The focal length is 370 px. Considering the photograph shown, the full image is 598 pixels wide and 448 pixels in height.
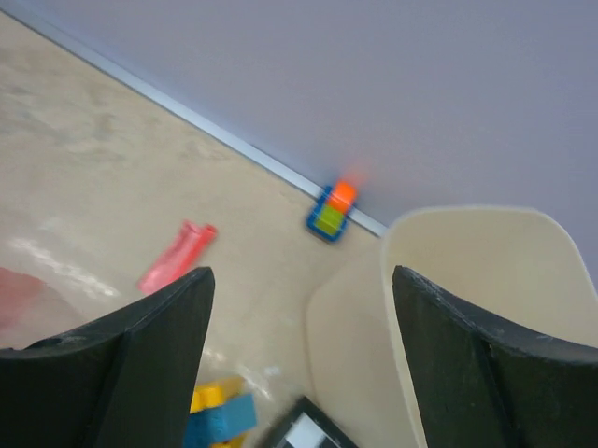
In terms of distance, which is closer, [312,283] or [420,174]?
[420,174]

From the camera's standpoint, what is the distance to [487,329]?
0.270 ft

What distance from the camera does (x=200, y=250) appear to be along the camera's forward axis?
50.4 centimetres

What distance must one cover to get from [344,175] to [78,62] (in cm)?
44.5

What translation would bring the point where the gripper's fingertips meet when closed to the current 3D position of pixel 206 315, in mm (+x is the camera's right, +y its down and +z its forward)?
(-37, 15, -10)

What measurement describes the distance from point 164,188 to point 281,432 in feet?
1.188

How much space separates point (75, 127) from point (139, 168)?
109 millimetres

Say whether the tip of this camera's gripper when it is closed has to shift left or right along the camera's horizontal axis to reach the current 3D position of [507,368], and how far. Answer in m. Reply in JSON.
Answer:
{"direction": "right", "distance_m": 0.038}

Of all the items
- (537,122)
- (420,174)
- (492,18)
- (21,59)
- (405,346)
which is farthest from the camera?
(21,59)

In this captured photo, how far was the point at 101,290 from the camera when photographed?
18.10 inches

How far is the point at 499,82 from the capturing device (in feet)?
1.136

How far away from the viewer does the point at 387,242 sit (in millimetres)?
286

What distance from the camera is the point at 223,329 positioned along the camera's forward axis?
0.483 meters

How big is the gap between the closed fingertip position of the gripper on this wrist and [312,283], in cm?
39.4

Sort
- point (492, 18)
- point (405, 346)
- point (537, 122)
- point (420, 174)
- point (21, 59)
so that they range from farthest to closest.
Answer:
point (21, 59) > point (420, 174) > point (537, 122) > point (492, 18) > point (405, 346)

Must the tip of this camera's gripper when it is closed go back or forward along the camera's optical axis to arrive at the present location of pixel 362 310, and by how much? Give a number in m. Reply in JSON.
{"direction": "forward", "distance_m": 0.163}

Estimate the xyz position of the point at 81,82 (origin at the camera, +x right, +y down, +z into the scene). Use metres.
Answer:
(-0.340, -0.223, 0.549)

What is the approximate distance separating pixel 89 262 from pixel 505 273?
1.639 ft

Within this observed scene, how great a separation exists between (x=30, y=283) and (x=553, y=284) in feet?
1.914

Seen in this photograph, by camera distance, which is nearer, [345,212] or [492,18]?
[492,18]

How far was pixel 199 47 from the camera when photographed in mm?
483

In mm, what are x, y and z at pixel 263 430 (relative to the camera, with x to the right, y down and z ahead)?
(-53, 250, 453)

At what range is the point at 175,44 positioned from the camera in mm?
498

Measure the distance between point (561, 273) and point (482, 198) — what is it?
150 millimetres

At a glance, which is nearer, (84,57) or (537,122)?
(537,122)

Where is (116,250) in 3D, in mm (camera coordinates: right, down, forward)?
(-251, 28, 481)

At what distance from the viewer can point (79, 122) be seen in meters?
0.527
